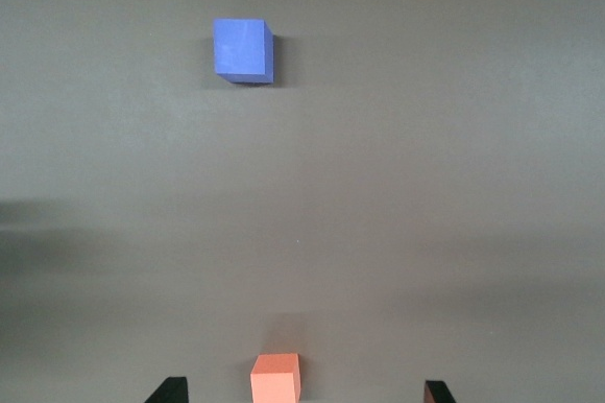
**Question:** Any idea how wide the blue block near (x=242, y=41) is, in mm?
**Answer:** 70 millimeters.

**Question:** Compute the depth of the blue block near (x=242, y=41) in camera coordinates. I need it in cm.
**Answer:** 46.8 centimeters.

